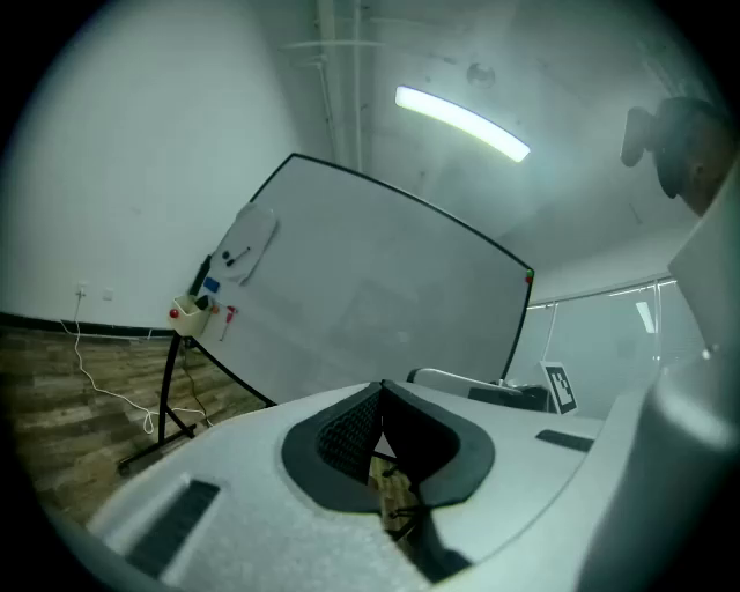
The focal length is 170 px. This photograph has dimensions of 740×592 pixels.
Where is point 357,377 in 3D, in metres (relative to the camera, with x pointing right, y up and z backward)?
(-0.049, -0.251, -0.506)

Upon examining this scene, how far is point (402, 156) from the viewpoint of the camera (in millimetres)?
2164

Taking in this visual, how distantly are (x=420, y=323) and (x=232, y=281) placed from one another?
67.4 cm

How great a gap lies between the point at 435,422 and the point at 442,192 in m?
3.084

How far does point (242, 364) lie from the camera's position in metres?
0.487

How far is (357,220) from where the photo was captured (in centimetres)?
59.2

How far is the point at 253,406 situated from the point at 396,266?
1769mm

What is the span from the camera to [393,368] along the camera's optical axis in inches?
20.35

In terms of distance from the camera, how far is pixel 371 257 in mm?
573

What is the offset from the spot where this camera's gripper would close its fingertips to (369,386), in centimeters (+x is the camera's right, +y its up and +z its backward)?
(-1.1, -0.2, 1.2)

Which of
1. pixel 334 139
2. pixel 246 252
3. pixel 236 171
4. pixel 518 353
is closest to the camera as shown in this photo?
pixel 246 252

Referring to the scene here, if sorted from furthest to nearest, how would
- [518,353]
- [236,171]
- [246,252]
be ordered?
[518,353]
[236,171]
[246,252]

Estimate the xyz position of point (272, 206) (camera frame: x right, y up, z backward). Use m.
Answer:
(-0.397, 0.352, -0.586)

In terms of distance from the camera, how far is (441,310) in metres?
0.558

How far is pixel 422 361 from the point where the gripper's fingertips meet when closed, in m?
0.468

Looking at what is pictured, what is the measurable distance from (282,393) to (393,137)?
116.47 inches

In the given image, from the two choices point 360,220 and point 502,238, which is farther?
point 502,238

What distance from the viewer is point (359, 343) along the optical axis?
52.5cm

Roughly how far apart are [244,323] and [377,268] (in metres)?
0.490

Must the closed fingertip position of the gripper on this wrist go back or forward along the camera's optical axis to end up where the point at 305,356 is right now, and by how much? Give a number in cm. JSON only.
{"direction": "forward", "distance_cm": 39.7}

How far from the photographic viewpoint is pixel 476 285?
583 millimetres

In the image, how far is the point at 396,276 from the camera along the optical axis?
567mm

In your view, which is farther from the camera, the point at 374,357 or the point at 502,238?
the point at 502,238

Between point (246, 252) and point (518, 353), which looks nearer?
point (246, 252)

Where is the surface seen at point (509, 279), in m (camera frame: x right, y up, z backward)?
(0.545, 0.067, -0.599)

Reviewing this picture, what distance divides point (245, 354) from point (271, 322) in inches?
5.86

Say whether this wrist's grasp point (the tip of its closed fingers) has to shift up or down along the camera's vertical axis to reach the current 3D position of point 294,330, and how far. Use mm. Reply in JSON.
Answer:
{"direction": "down", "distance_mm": 55}
